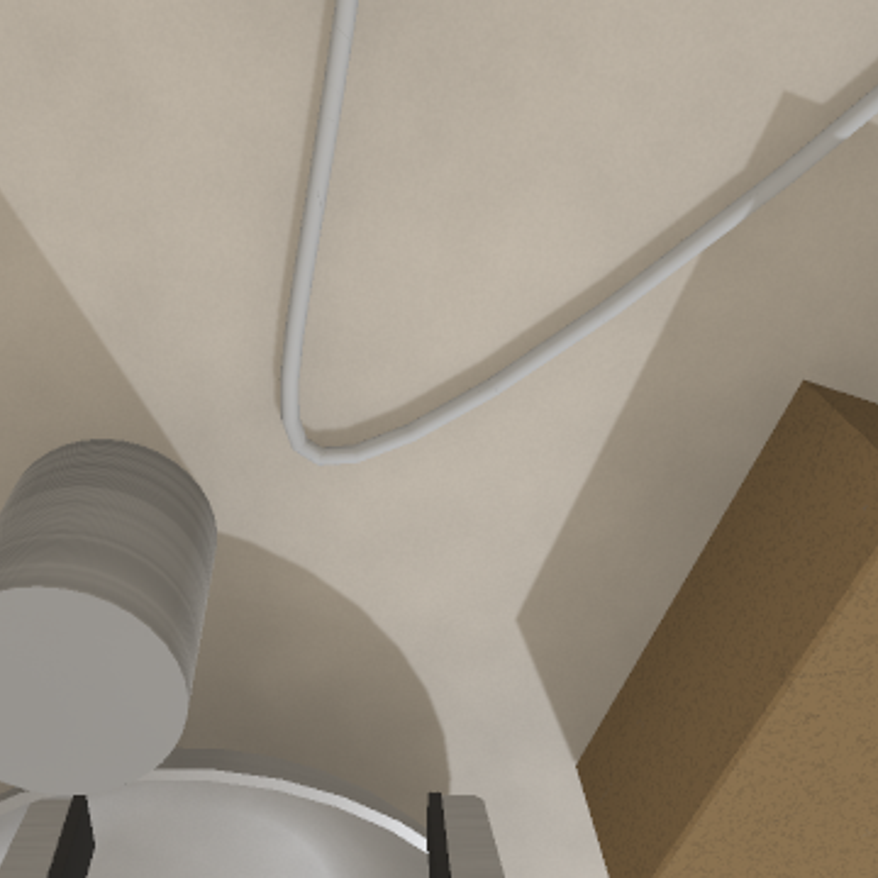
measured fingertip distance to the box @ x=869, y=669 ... 111mm.
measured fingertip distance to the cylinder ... 46mm.
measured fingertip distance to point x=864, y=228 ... 149mm.
